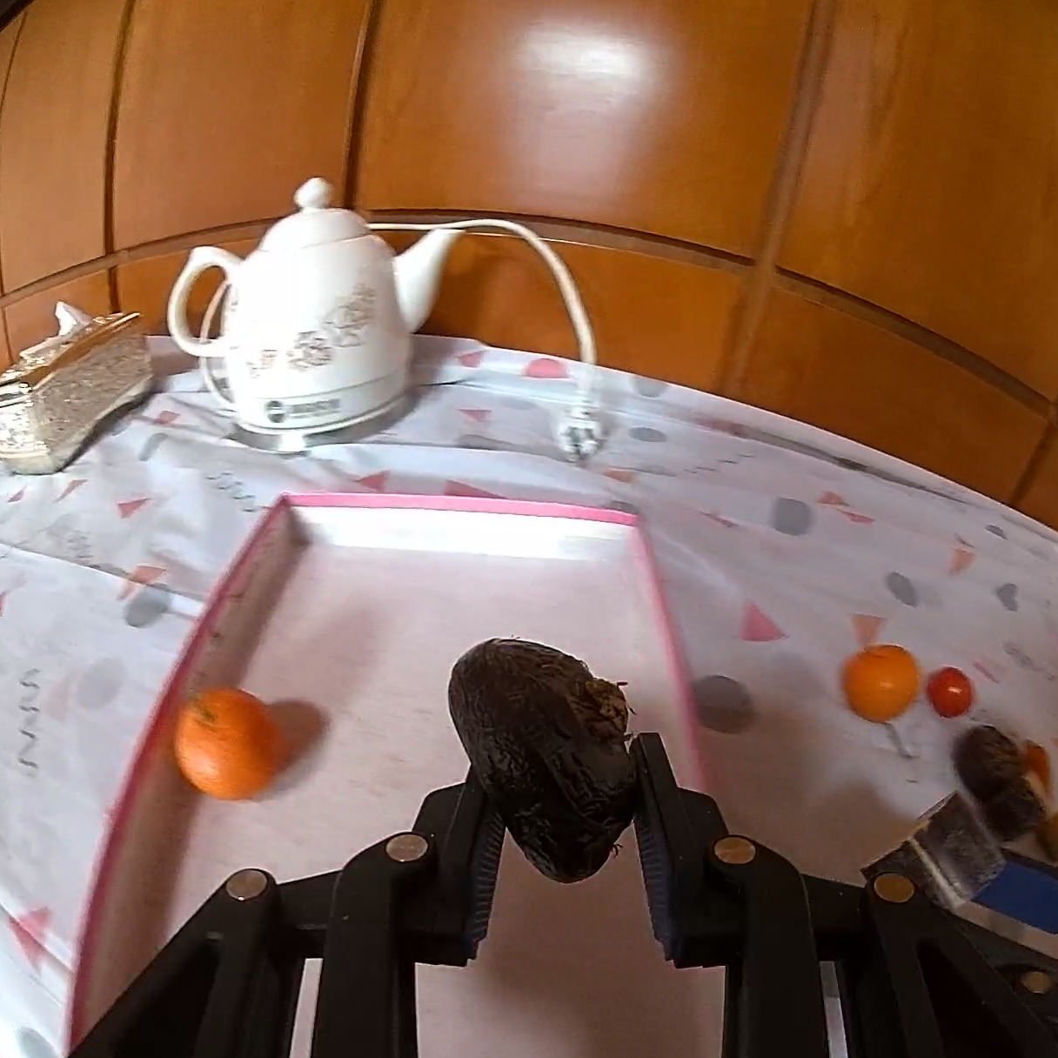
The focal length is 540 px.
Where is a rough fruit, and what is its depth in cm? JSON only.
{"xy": [541, 756], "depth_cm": 8.8}
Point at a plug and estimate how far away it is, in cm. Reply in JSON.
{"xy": [579, 434], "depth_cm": 36.5}
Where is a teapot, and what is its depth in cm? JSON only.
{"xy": [311, 330], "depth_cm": 28.8}
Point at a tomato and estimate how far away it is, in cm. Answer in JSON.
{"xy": [950, 693], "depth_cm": 23.8}
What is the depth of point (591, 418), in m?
0.36
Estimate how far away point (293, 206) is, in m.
0.36
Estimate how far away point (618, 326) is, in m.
0.43
